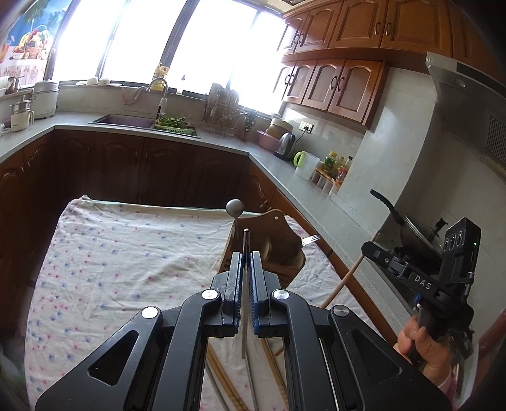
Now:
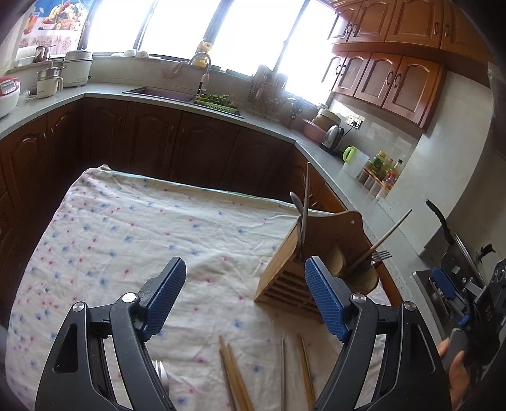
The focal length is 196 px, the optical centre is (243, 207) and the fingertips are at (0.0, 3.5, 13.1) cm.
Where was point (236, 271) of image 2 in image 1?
[197, 267]
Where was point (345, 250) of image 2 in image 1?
[275, 241]
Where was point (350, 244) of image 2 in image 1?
[280, 236]
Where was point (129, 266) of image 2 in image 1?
[118, 271]
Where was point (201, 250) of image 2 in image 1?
[169, 255]
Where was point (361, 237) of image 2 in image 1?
[286, 229]
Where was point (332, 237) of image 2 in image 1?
[263, 232]
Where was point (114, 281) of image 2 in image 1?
[108, 283]
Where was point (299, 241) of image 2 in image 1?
[233, 239]
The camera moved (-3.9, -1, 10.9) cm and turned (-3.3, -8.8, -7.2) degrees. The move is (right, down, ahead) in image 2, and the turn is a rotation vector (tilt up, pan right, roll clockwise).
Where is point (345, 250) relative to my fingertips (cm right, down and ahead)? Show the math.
In image 1: (275, 241)
Lens distortion: too large to triangulate
Estimated depth ≈ 26.4 cm
Right of the camera ≈ 15.5 cm
Down from the camera ≈ 6.6 cm
From the fingertips = (right, down, depth) - fingertips = (15.5, 6.6, 26.4) - (0.0, 3.5, 13.1) = (15.5, 3.1, 13.3) cm
Between the fingers? no
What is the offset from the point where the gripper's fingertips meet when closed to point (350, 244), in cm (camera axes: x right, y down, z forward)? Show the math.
In image 1: (280, 236)
Lens distortion: too large to triangulate
Estimated depth ≈ 25.9 cm
Right of the camera ≈ 16.2 cm
Down from the camera ≈ 5.6 cm
From the fingertips = (right, down, depth) - fingertips = (16.2, 5.6, 25.9) - (0.0, 3.5, 13.1) = (16.2, 2.1, 12.8) cm
Between the fingers? no
